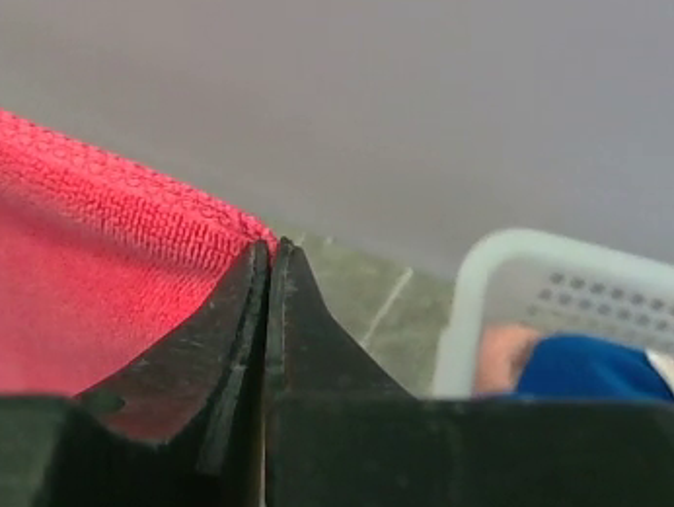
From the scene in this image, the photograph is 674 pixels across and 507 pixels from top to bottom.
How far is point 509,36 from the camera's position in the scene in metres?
0.31

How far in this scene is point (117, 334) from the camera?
0.18 m

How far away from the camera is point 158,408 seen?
0.244 ft

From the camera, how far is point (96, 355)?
0.610 feet

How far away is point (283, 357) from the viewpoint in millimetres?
91

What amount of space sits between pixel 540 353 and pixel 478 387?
1.56 inches

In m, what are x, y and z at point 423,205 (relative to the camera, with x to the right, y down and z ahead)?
(0.048, -0.027, 0.434)

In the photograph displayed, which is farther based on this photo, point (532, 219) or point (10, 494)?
point (532, 219)

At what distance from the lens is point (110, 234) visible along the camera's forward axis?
0.16 m

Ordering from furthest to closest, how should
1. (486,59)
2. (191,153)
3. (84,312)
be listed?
(191,153), (486,59), (84,312)

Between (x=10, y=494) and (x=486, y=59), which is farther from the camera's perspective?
(x=486, y=59)

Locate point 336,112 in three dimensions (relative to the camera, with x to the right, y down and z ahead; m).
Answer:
(-0.001, -0.071, 0.379)

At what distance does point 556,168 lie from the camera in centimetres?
37.7

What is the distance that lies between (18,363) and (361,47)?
20.5 centimetres

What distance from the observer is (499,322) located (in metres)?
0.39

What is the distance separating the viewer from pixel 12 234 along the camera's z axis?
0.570ft

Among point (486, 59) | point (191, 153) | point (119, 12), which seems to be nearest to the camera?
point (486, 59)

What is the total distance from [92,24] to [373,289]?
0.22 meters

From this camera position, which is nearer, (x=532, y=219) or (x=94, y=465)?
(x=94, y=465)

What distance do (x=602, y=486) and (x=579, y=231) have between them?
402 millimetres

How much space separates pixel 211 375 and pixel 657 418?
58 mm

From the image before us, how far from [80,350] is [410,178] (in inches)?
10.10

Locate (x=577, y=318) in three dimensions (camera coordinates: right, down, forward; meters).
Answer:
(0.121, 0.032, 0.398)
